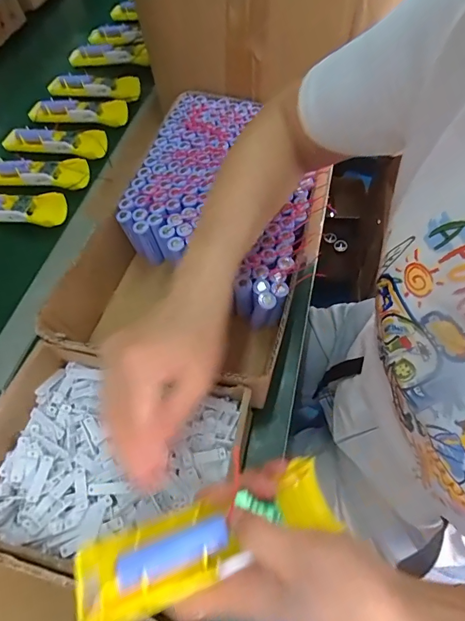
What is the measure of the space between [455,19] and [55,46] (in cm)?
85.3

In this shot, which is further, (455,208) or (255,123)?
(255,123)

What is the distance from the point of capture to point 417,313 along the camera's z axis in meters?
0.261

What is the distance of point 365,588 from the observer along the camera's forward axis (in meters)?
0.215

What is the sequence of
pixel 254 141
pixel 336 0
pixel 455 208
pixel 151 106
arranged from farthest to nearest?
pixel 151 106 > pixel 336 0 > pixel 254 141 > pixel 455 208

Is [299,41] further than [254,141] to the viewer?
Yes

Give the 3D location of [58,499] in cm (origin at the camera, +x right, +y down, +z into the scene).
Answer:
(-14.9, 16.2, 35.1)

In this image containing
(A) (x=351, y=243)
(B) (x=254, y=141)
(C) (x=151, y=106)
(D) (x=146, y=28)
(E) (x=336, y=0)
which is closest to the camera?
(B) (x=254, y=141)

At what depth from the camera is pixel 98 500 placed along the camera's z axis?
0.357 meters

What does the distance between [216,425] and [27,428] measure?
176 millimetres

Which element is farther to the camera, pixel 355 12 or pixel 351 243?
pixel 351 243

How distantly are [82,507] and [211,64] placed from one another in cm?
61.1

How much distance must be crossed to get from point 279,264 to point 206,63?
382 mm

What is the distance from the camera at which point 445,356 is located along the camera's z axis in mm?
252

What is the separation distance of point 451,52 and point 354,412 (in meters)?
0.355

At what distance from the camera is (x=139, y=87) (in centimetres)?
66.7

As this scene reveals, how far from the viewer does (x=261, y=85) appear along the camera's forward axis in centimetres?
52.8

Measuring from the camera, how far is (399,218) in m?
0.284

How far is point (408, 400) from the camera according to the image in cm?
27.9

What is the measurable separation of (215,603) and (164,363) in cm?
14.1

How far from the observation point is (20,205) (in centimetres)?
53.8

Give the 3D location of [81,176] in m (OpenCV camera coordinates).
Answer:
(-0.214, -0.191, 0.573)

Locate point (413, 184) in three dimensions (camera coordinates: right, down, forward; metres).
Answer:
(0.126, -0.088, 0.270)
